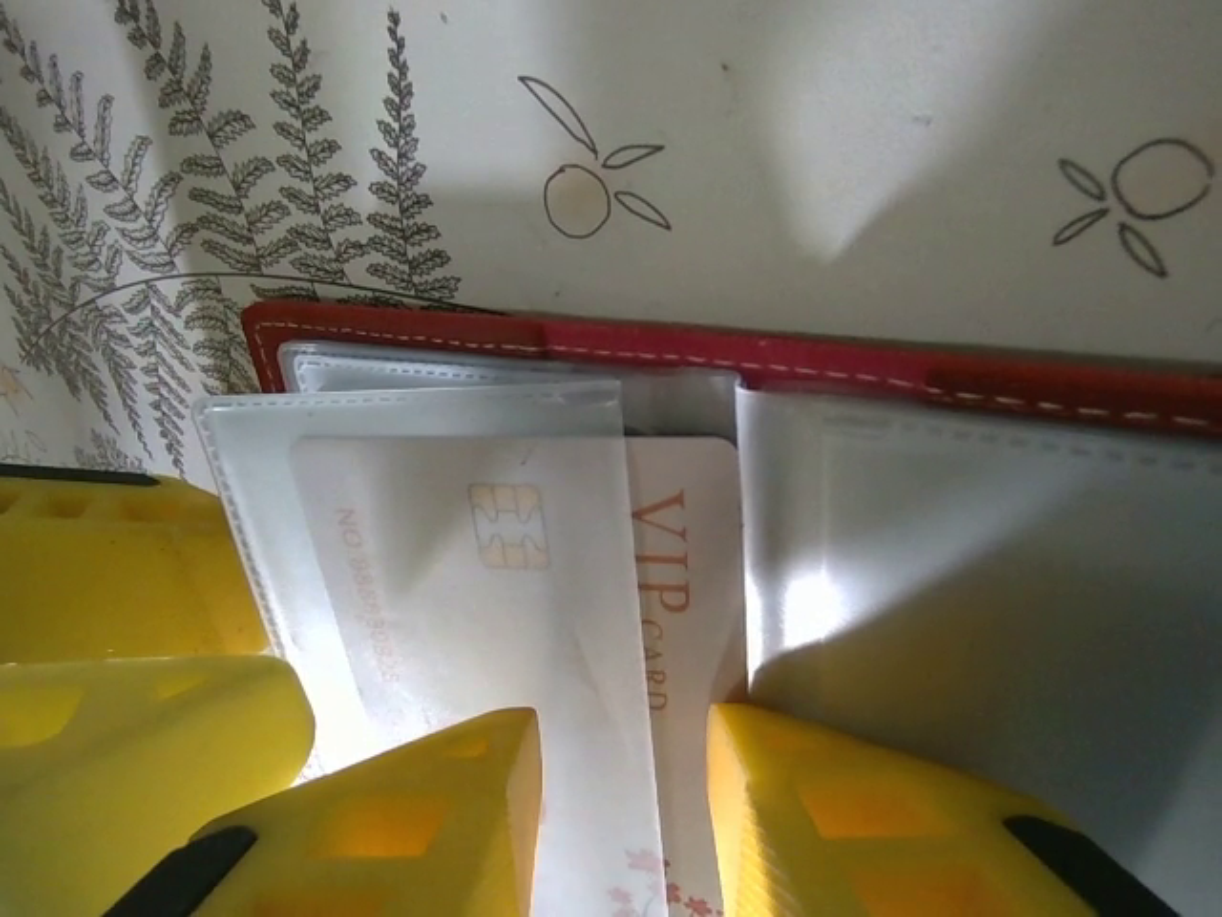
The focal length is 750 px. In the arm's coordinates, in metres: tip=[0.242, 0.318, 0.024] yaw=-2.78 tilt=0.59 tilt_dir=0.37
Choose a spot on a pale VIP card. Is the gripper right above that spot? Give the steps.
Pale VIP card: at (678, 554)
Going straight down, the gripper lands at: (649, 714)
Offset right in the picture ~ 0.004 m
Offset up in the picture ~ 0.025 m
Picture right, in the arm's axes = (cos(yaw), sin(yaw)) = (cos(-2.78), sin(-2.78)) = (-0.935, -0.354)
Picture up, in the arm's axes = (-sin(yaw), cos(yaw)) = (0.354, -0.935)
Move = offset right * picture right + offset up * picture up = 0.004 * (-0.935, -0.354) + 0.025 * (0.354, -0.935) = (0.005, -0.025) m
Goal = tip + move = (0.242, 0.318) + (0.005, -0.025) = (0.247, 0.293) m
Distance to move = sqrt(0.005**2 + (-0.025)**2) = 0.025 m
Lined up (within 0.02 m)? 0.025 >= 0.02, so no
